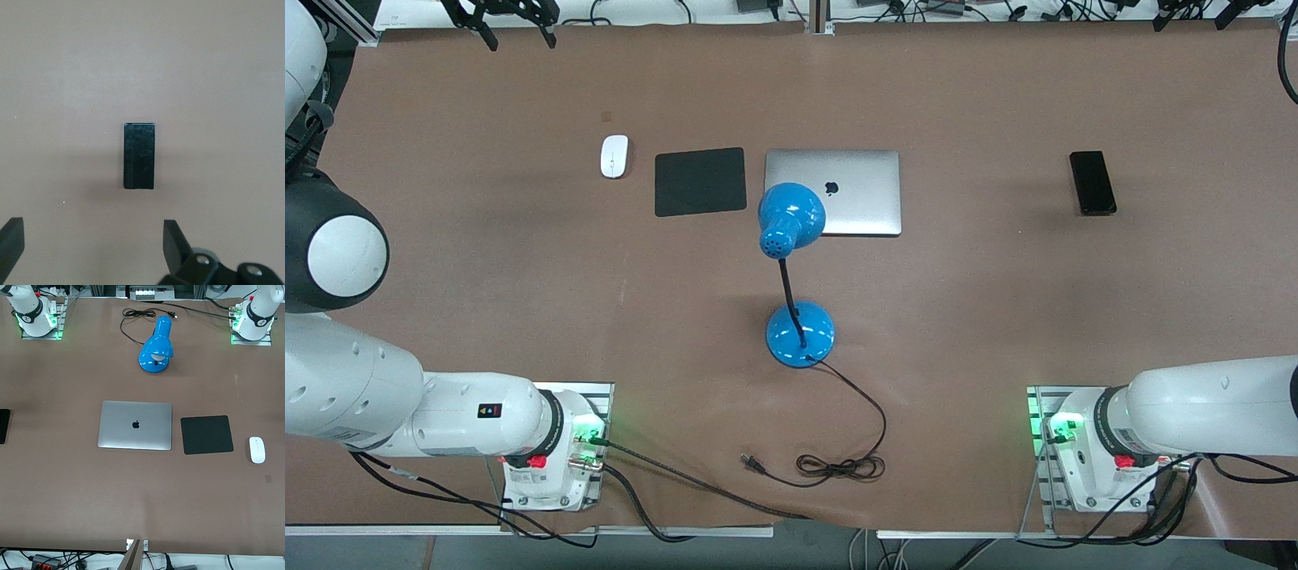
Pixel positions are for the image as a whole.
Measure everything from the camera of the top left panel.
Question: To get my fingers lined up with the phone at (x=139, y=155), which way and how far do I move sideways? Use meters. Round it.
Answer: Right by 0.08 m.

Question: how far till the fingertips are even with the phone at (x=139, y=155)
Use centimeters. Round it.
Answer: 38 cm.

